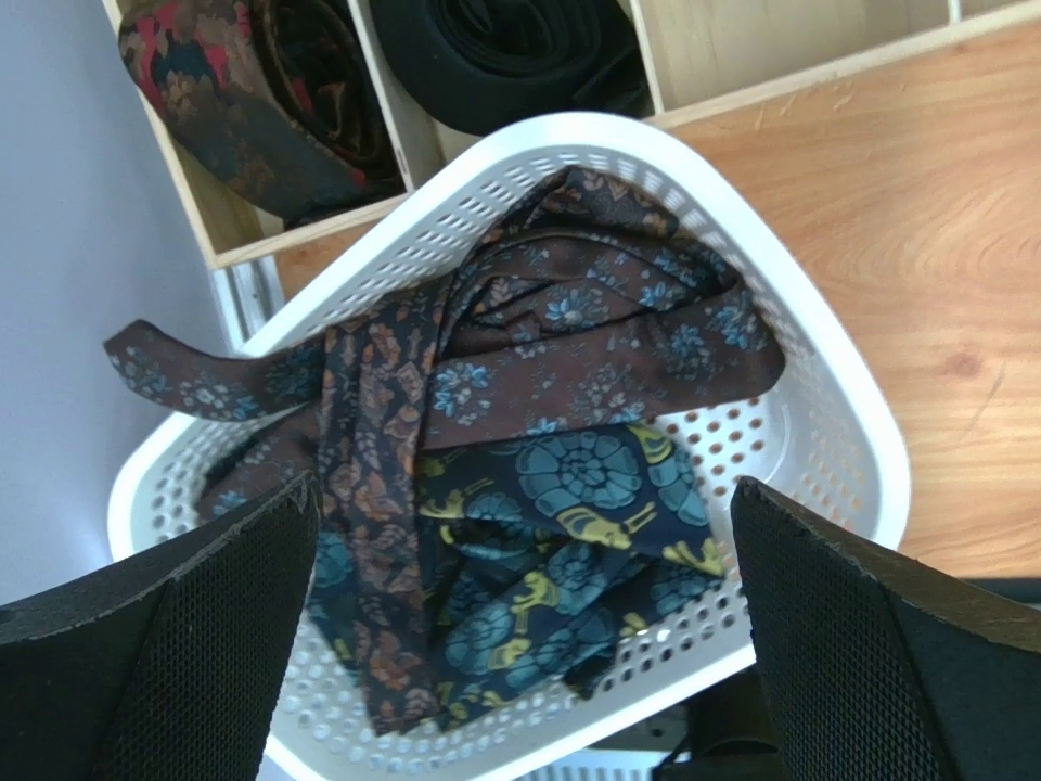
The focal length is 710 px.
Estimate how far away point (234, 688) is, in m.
0.104
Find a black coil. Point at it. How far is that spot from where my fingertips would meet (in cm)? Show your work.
Where the fingertips would meet: at (525, 487), depth ≈ 14.9 cm
Black coil: at (510, 49), depth ≈ 29.1 cm
Ahead = object depth - fingertip depth = 29.1 - 14.9 = 14.2 cm
Right of the fingertips ≈ -0.7 cm
Down from the fingertips ≈ -16.3 cm
Distance = √(ahead² + right² + down²) = √(14.2² + (-0.7)² + (-16.3)²) = 21.6 cm
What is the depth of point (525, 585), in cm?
35.6
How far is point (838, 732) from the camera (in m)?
0.096
